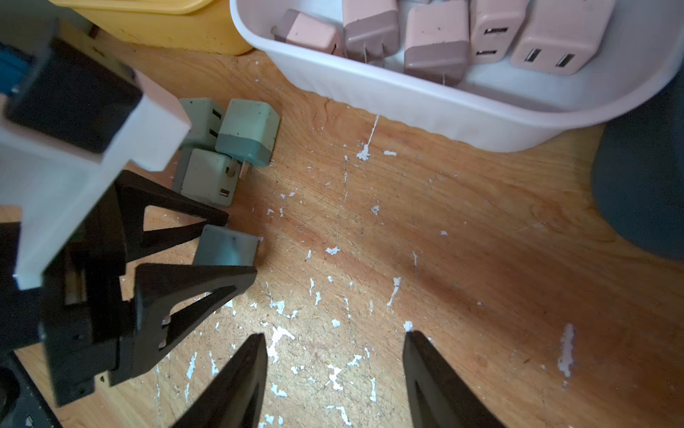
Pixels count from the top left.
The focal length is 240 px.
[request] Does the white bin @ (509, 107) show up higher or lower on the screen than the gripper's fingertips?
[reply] Higher.
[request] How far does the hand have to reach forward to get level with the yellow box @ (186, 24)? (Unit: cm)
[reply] 18.1 cm.
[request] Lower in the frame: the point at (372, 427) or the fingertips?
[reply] The point at (372, 427).
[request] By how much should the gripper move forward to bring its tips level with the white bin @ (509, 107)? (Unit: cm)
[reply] 5.5 cm.
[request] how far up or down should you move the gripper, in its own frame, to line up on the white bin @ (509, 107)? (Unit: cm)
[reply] Up by 7.7 cm.
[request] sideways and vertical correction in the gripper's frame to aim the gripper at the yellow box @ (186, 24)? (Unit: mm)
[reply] Left by 127 mm and up by 127 mm.
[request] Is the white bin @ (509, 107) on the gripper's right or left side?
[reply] Right.
